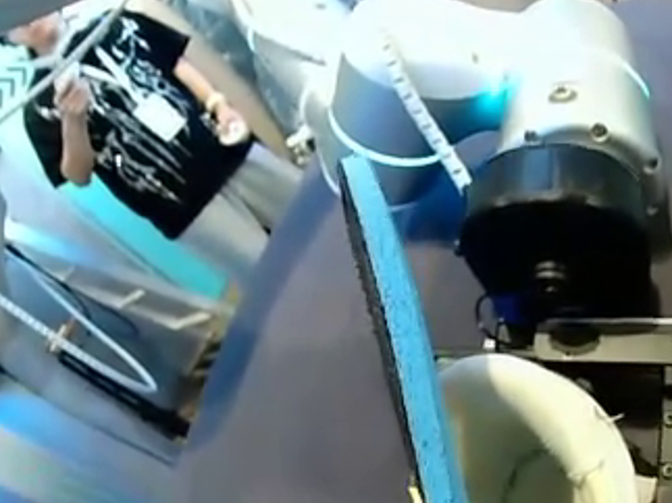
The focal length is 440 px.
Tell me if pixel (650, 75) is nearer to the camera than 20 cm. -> No
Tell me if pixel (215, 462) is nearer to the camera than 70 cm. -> Yes
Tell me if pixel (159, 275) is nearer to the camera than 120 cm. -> No
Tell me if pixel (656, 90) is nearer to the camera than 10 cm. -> No
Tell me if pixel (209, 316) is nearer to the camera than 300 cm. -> Yes
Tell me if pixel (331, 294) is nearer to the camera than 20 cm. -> No
